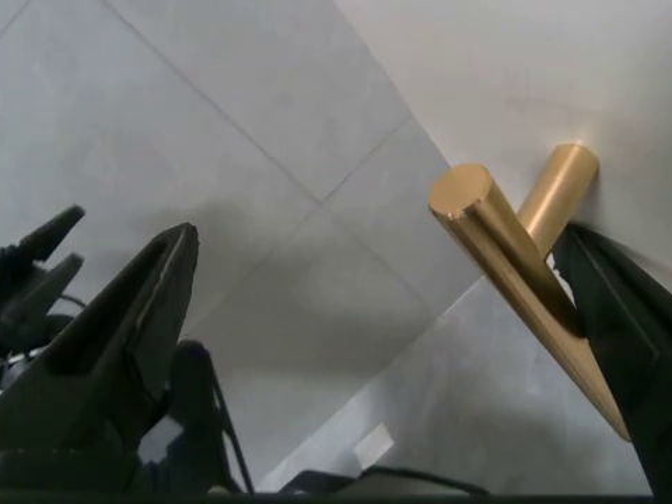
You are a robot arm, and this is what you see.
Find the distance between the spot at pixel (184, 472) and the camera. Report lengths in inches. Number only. 18.3
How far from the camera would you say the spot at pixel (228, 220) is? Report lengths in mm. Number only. 631
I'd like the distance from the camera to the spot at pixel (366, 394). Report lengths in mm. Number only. 932
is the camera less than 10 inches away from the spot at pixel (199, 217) no
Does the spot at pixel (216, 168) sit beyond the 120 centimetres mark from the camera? no
